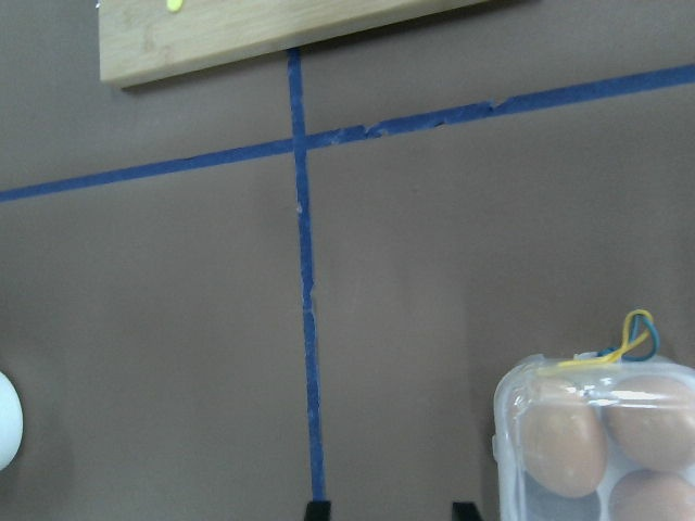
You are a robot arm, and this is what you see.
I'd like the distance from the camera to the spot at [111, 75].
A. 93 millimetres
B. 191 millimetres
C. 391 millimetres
C.
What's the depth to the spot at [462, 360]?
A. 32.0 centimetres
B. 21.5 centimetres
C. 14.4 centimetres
A.
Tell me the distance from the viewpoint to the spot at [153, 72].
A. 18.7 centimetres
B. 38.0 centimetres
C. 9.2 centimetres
B.
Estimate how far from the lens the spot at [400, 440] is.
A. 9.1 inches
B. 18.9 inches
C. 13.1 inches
C.
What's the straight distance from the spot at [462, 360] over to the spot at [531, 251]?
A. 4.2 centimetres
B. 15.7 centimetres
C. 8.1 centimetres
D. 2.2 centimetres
C.
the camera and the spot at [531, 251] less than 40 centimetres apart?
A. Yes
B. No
A.
